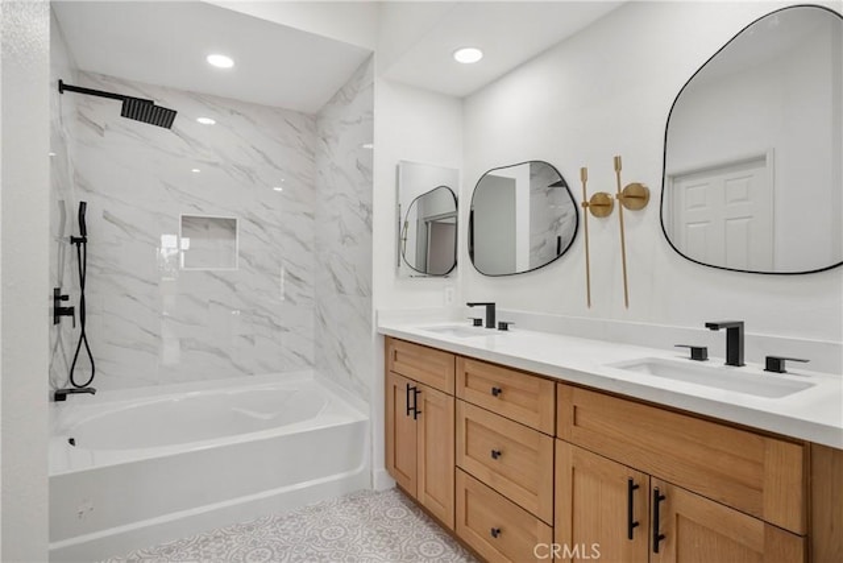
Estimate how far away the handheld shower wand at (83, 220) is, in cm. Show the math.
Edge pixels: (83, 201), (83, 238)
True size ≈ 22.3 cm
Size in pixels = 238 - 201 = 37 px
Focal length ≈ 450 px
Depth = focal length · true size / size in pixels = 450 · 22.3 / 37 = 271.2 cm
